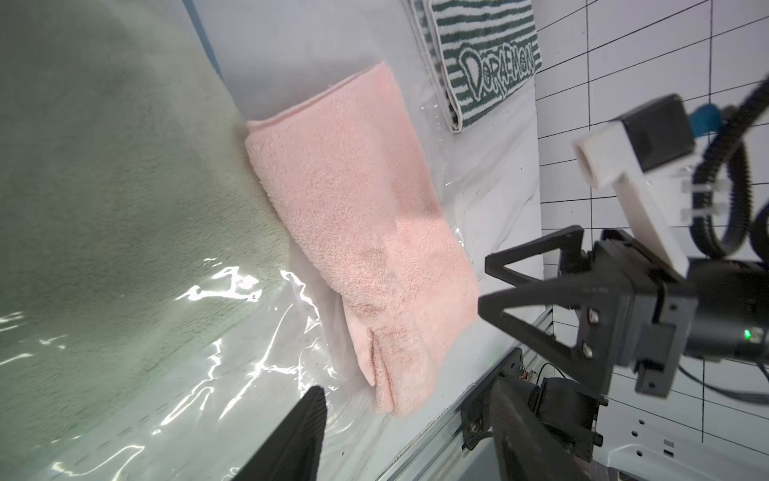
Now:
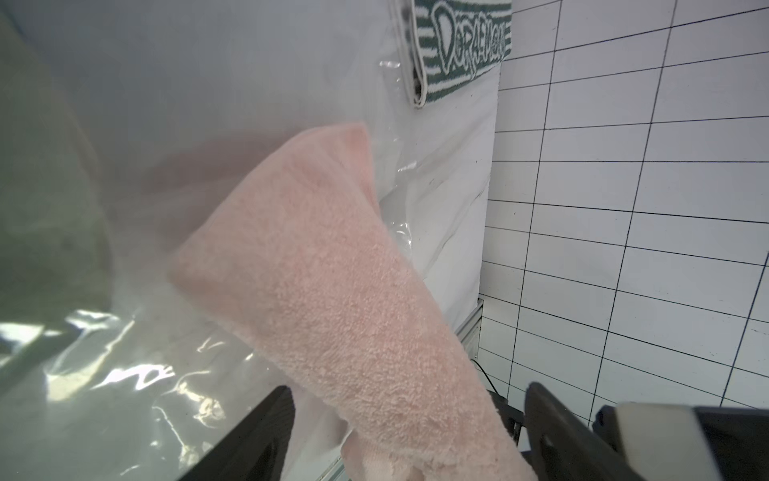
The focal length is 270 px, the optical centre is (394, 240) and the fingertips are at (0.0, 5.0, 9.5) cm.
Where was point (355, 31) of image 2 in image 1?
[401, 90]
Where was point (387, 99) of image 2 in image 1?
[430, 131]
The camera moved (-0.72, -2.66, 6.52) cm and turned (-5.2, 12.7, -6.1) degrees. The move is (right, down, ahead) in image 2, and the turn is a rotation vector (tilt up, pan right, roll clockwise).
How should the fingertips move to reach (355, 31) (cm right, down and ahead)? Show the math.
Match in image 1: (401, 90)
Lens distortion: small, but non-square pixels can throw off triangulation
Depth by eye: about 22.5 cm
Right of the camera: about -3.3 cm
Down from the camera: about -16.4 cm
Offset = (right, down, depth) - fingertips = (-3.3, -16.4, 22.5) - (0.0, 5.0, 9.5) = (-3.3, -21.4, 13.0) cm
Between the fingers? no
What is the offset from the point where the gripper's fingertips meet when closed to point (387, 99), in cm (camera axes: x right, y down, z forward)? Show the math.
Match in image 1: (430, 131)
Lens distortion: small
With the camera's turn undone = (430, 131) rotated by (5.2, -12.7, 6.1) degrees = (383, 104)
Parallax in y = 104 - 99 = 5 px, too small to triangulate
Depth by eye: about 27.1 cm
Right of the camera: about -0.7 cm
Down from the camera: about -13.3 cm
Offset = (right, down, depth) - fingertips = (-0.7, -13.3, 27.1) - (0.0, 5.0, 9.5) = (-0.7, -18.3, 17.6) cm
Between the fingers? no
